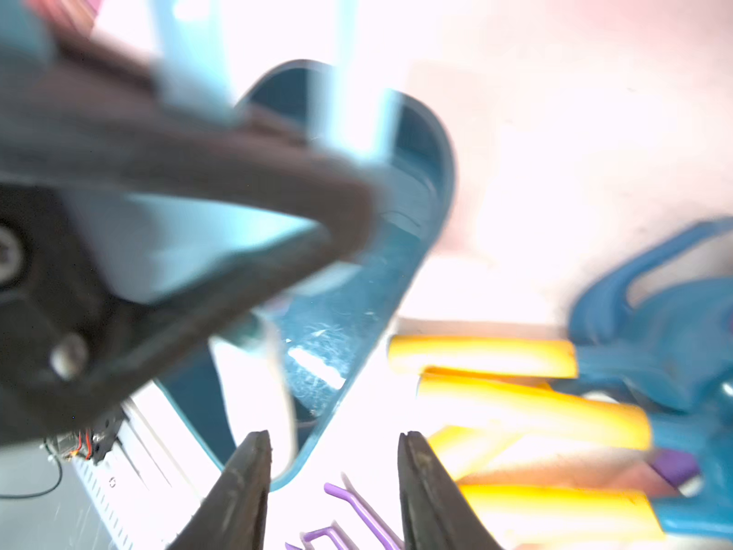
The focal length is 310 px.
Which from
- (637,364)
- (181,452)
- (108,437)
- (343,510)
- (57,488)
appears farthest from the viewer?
(57,488)

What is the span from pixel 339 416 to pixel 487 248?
15.9cm

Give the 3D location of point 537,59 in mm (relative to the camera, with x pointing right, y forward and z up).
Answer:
(108, 206, 128)

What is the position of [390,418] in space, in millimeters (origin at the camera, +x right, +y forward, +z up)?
(16, 226, -97)

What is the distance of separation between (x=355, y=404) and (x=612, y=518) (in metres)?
0.150

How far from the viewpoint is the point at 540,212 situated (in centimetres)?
20.0

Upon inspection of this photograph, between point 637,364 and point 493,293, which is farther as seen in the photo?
point 493,293

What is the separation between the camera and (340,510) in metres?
0.235

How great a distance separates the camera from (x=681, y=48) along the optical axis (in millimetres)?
182

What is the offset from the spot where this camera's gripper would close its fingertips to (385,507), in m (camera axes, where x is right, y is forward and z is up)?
(0.020, 0.128, -0.105)

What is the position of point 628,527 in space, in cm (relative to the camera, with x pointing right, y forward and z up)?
(12.3, 15.7, -11.1)

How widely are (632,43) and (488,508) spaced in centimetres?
26.1

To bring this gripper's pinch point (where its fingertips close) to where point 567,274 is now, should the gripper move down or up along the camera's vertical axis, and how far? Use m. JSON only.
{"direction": "up", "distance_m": 0.051}

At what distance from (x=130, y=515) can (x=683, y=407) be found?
1.555 ft

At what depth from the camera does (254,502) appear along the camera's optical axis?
77mm

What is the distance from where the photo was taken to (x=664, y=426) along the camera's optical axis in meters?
0.159

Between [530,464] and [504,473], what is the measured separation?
0.016 metres

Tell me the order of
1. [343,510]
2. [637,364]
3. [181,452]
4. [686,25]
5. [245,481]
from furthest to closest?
[181,452] > [343,510] > [686,25] > [637,364] > [245,481]

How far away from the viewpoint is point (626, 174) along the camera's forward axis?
0.187 m

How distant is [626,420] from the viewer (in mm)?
164

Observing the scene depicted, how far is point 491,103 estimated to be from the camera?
0.214 meters

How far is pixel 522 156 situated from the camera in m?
0.206

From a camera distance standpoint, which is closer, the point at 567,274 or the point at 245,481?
the point at 245,481

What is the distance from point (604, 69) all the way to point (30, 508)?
759 mm

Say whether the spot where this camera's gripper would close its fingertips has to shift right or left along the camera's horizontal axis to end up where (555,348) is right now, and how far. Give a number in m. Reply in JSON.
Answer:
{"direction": "right", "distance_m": 0.111}

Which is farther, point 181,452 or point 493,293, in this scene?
point 181,452

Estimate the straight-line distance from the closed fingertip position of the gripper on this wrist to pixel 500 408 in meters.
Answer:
0.116
